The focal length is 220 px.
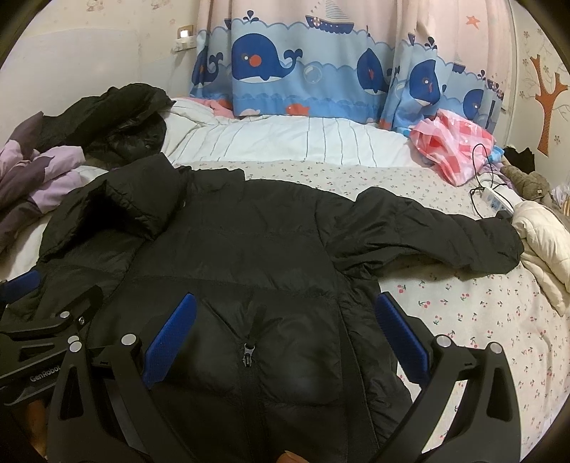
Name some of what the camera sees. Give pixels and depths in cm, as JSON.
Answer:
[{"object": "bed", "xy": [462, 302], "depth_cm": 22.1}]

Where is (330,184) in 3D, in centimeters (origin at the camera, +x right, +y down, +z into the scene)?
(10.6, -10.8, 48.5)

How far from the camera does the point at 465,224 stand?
0.300 meters

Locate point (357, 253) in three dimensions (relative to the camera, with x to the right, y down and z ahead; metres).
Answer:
(0.084, 0.025, 0.239)

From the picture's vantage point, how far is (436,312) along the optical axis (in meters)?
0.220

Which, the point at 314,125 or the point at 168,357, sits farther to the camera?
the point at 314,125

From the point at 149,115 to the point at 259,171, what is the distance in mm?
437

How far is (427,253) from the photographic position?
0.224m

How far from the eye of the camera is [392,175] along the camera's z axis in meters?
0.528

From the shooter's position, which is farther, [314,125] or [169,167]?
[314,125]

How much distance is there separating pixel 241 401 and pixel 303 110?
94.4cm

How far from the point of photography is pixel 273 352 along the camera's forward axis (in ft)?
0.511

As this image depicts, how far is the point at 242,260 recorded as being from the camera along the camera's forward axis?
0.743 ft

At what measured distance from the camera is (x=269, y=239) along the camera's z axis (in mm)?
268

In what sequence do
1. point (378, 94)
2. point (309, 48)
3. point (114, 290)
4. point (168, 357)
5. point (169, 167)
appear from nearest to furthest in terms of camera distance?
1. point (168, 357)
2. point (114, 290)
3. point (169, 167)
4. point (309, 48)
5. point (378, 94)

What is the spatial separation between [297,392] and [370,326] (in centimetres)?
9.5

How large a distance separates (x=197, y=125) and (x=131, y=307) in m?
0.738

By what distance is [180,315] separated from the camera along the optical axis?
9.3 cm
